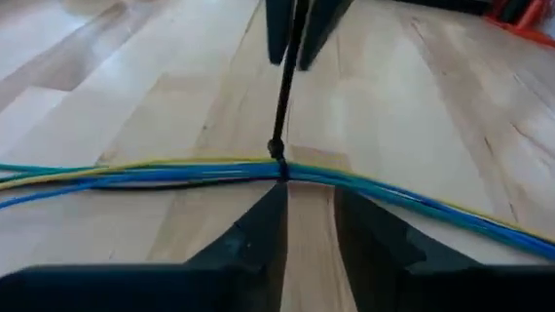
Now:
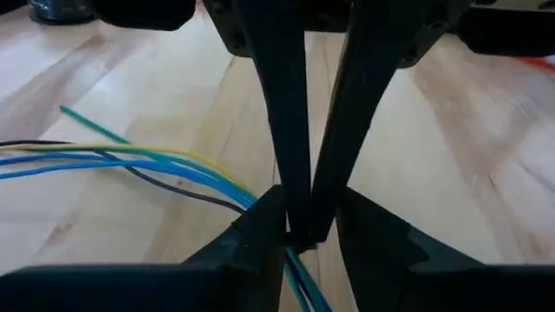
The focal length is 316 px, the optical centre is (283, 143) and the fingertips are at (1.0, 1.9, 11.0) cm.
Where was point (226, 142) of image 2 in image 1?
[242, 100]
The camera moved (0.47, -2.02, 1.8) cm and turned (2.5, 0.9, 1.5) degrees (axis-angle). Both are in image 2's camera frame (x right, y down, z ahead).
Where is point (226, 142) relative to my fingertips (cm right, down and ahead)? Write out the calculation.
Same point in image 1: (242, 100)
Lens distortion: small
With the camera's turn undone = (242, 100) rotated by (-2.5, -0.9, -1.5) degrees = (236, 115)
Parallax in y = 115 - 142 = -27 px
Pixels from centre = 115 - 143 = -28 px
Depth = (focal length * move down - pixels from centre * move ahead) / parallax = (316 * (-2.02) - (-28) * 1.8) / (-27) = (-638.32 - (-50.4)) / (-27) = -587.92 / (-27) = 21.8 cm
Right of the camera = (x - centre x) * depth / focal length = (226 - 283) * 21.8 / 316 = -3.9 cm
Down from the camera = (y - centre y) * depth / focal length = (142 - 143) * 21.8 / 316 = -0.1 cm
Offset = (right, down, depth) - fingertips = (-3.9, -0.1, 21.8) - (1.0, 1.9, 11.0) = (-4.9, -2.0, 10.8) cm
Between the fingers? no
